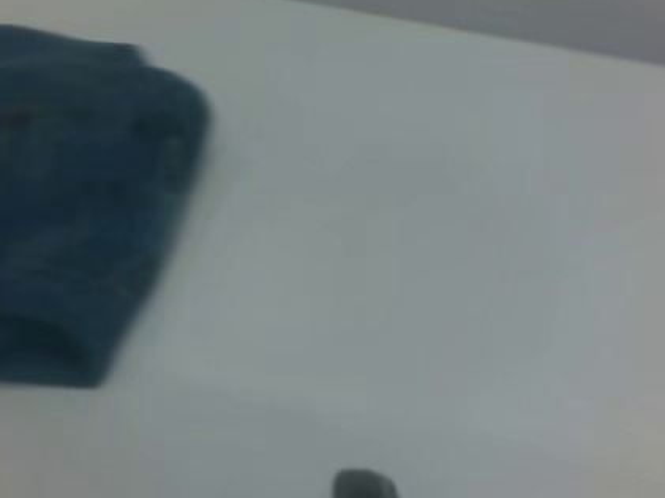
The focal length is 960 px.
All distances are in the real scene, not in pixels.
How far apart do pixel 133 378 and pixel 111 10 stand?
1.124ft

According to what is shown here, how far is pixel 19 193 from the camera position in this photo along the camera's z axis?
0.51 metres

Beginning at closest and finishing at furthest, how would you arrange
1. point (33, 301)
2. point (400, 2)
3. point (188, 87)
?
point (33, 301)
point (188, 87)
point (400, 2)

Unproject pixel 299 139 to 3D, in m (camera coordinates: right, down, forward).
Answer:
(-0.022, -0.073, 0.644)

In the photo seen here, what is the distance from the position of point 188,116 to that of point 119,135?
4.5 centimetres

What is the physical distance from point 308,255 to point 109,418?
15.8cm

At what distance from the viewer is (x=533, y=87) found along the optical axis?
710 millimetres

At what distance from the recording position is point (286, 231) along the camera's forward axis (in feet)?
1.92

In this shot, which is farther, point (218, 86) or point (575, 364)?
point (218, 86)

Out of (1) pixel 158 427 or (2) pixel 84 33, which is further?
(2) pixel 84 33

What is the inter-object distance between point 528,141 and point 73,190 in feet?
1.02

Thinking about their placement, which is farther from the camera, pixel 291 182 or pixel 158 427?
pixel 291 182

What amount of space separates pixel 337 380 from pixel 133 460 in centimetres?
11.6

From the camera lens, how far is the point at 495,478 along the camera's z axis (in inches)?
19.07

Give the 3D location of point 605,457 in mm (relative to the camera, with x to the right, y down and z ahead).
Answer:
(138, 106, 501)

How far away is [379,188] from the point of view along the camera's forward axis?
0.62 meters

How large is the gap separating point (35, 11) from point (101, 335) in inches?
13.09

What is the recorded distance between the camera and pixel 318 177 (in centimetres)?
62.0

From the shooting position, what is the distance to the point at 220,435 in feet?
1.58

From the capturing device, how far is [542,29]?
81.8cm

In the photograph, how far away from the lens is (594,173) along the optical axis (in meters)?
0.65

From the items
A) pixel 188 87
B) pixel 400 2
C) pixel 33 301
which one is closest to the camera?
pixel 33 301

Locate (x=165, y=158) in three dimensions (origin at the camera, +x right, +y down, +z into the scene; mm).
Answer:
(-98, -53, 558)
